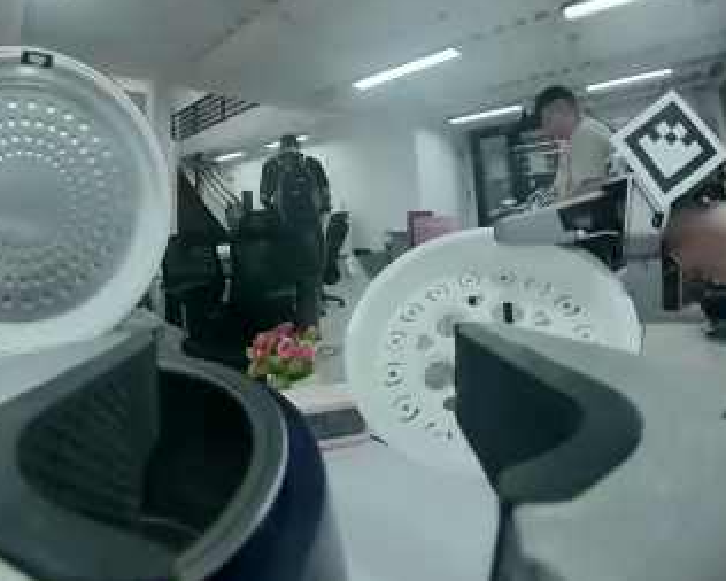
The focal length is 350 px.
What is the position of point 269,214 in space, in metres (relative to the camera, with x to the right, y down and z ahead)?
(-0.568, -0.446, 2.038)

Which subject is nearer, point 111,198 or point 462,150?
point 111,198

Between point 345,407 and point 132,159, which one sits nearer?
point 132,159

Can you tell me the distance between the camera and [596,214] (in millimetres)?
254

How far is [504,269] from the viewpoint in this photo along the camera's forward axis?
1.043 feet

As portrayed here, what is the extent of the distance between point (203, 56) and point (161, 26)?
0.743m

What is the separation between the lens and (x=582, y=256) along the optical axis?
27.7 cm

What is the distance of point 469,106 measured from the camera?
488.3 centimetres

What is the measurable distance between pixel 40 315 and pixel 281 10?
3.110 metres

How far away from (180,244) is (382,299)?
97.36 inches

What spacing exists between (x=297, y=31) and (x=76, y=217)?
3.365 meters

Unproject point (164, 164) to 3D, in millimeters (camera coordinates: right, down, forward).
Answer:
(-193, -113, 285)

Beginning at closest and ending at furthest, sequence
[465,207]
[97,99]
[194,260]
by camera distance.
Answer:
1. [97,99]
2. [194,260]
3. [465,207]

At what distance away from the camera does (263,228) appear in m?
2.035

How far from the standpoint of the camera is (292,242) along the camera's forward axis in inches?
79.27

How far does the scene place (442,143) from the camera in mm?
5247

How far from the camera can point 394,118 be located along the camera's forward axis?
488.8cm

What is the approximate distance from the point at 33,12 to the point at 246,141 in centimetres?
357.0

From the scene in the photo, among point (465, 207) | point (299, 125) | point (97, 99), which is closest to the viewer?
point (97, 99)

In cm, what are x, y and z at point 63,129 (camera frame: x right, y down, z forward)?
(-26.5, -12.2, 21.4)

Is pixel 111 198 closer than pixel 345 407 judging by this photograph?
Yes

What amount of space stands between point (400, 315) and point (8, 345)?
0.323 metres

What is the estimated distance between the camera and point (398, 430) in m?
0.261
